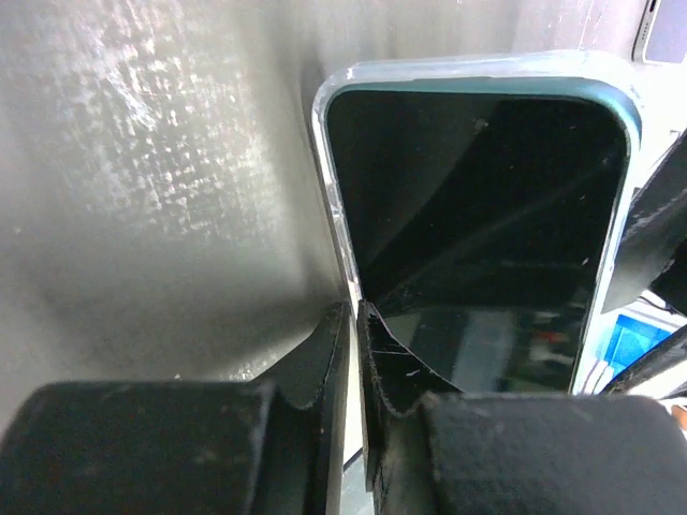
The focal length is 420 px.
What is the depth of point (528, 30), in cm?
18.4
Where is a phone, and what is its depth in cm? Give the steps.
Pixel: (478, 190)
Endpoints: (332, 222), (624, 222)
Size in pixels = 624 - 332 = 292 px
Physical size: about 7.9 cm
Distance from the camera = focal length * physical size / size in pixels = 420 * 7.9 / 292 = 11.4 cm
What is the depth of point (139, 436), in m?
0.03
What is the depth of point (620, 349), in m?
0.75
